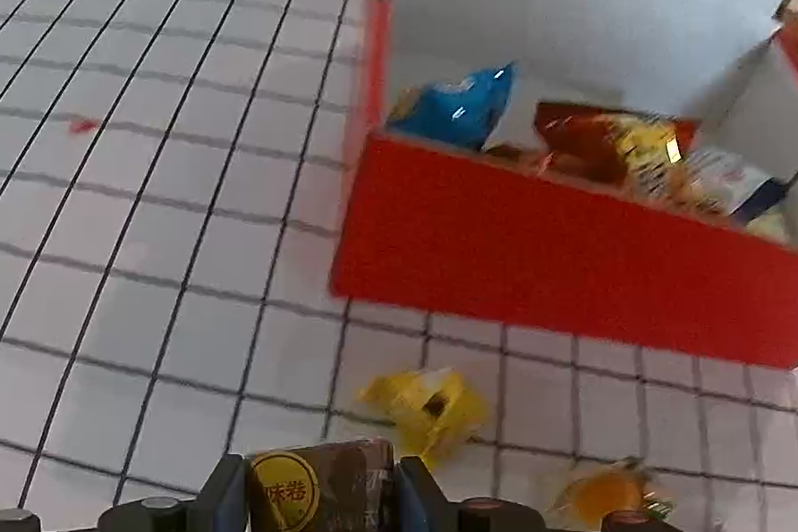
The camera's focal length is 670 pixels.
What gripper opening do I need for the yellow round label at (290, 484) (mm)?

12 mm

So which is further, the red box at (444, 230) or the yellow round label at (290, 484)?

the red box

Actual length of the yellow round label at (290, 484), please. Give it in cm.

1.7 cm

